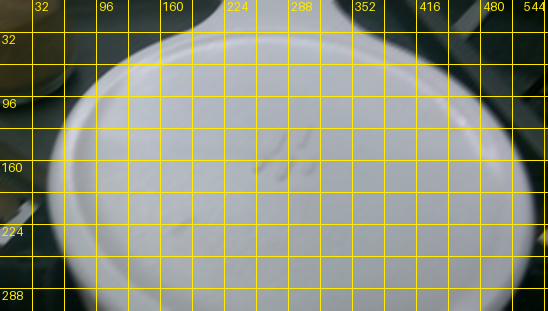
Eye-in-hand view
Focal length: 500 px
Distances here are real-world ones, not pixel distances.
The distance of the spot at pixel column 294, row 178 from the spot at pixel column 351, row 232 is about one centimetre.
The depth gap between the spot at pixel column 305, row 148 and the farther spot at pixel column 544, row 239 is thirty centimetres.
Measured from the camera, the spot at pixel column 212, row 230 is six centimetres away.
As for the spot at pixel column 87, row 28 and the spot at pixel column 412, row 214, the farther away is the spot at pixel column 87, row 28.
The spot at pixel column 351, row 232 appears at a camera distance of six centimetres.
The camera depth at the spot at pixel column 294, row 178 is seven centimetres.
